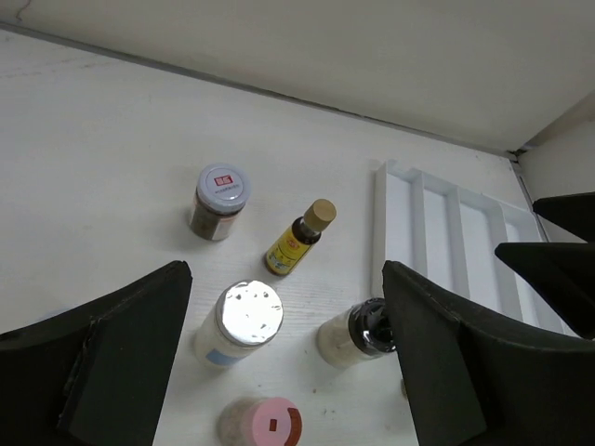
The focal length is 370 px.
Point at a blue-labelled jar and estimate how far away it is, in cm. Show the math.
Pixel: (250, 316)
Edges: (215, 304), (259, 347)
Apparent size = √((259 − 215)² + (347 − 304)²) = 62 px
Real size ≈ 5.1 cm
Depth = focal length × real size ÷ apparent size = 370 × 5.1 ÷ 62 = 30.4 cm
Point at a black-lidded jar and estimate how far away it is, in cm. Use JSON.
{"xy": [367, 329], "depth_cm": 38.4}
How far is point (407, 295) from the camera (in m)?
0.117
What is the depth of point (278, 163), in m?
0.588
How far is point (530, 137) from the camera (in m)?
0.866
